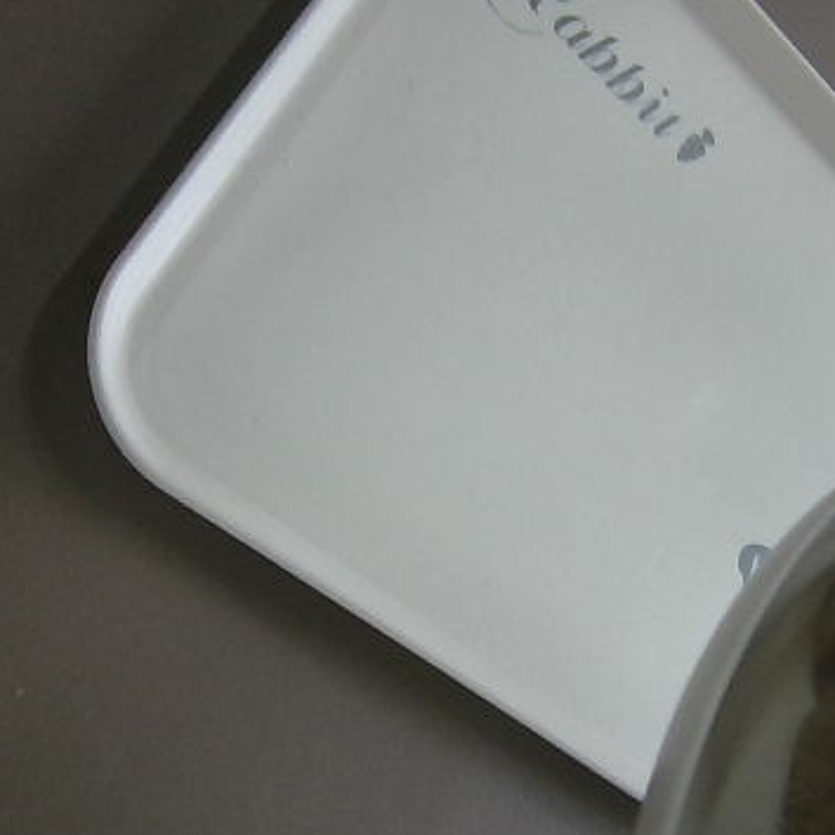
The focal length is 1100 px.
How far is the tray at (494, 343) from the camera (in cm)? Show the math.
Real size ≈ 18.8 cm
Edge pixels: (280, 48), (732, 555)
Size in pixels = sqrt((732 - 280)^2 + (555 - 48)^2) = 679 px
Depth = focal length * real size / size in pixels = 1100 * 18.8 / 679 = 30.5 cm
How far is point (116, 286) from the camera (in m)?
0.23
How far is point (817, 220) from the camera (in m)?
0.36
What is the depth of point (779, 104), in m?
0.36
